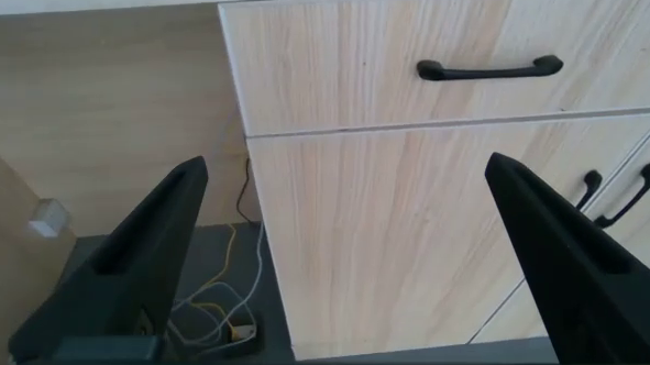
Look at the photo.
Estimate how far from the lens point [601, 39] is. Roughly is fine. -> Depth: 32 cm.
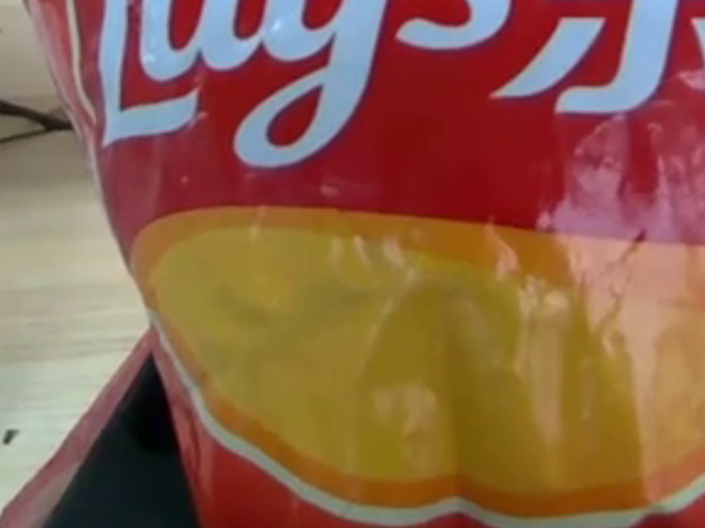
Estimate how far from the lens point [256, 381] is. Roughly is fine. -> Depth: 7 cm.
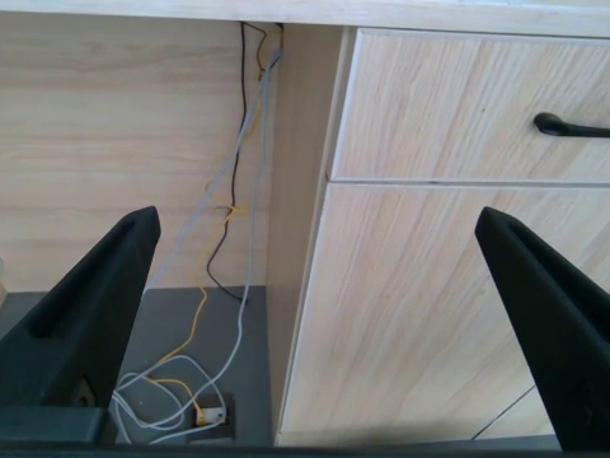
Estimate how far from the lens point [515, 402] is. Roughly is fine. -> Depth: 78 cm.
